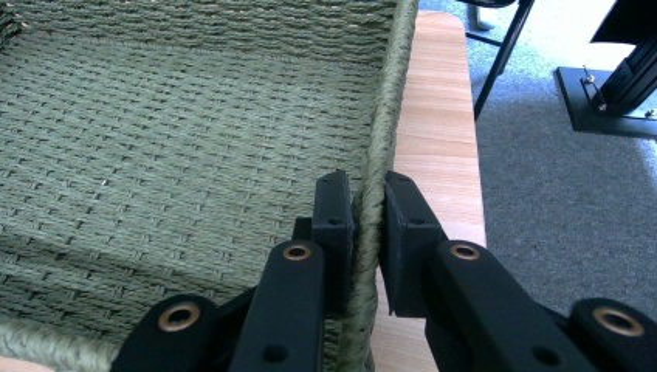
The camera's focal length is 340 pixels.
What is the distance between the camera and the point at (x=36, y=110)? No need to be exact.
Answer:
About 0.27 metres.
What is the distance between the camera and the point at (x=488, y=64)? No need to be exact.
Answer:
About 1.21 metres.
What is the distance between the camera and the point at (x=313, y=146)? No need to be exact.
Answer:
About 0.24 metres.
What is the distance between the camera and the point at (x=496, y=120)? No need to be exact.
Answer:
About 1.06 metres.
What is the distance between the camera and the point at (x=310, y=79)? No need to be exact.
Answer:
About 0.28 metres.
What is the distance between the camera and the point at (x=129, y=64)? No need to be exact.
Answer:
About 0.30 metres.
